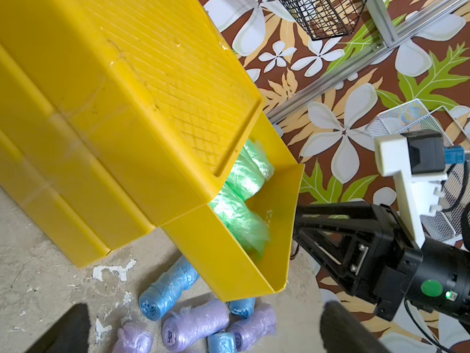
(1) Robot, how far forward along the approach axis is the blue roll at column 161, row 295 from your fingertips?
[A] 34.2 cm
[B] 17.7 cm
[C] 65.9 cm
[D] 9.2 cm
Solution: B
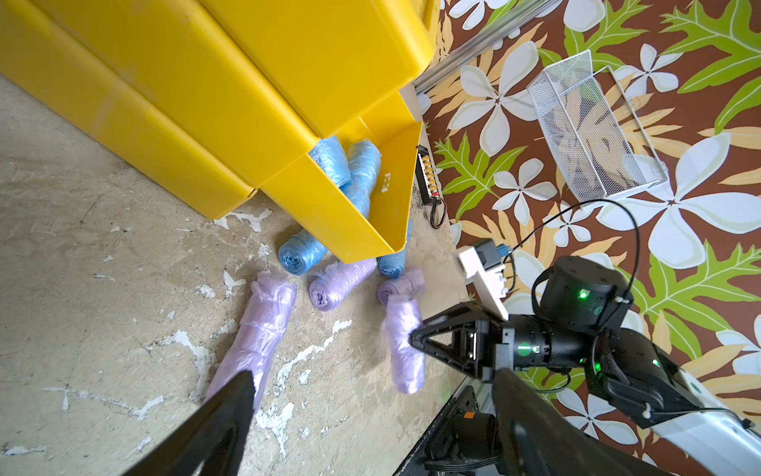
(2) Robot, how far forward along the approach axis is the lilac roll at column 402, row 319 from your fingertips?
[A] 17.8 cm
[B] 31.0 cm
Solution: A
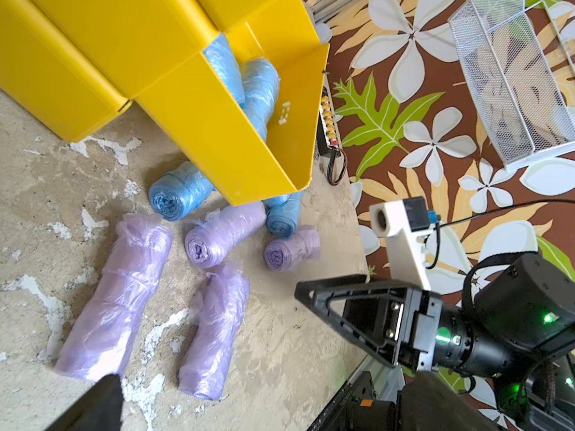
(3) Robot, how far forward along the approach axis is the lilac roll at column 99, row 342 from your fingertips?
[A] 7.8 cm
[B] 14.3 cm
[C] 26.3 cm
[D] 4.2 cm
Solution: A
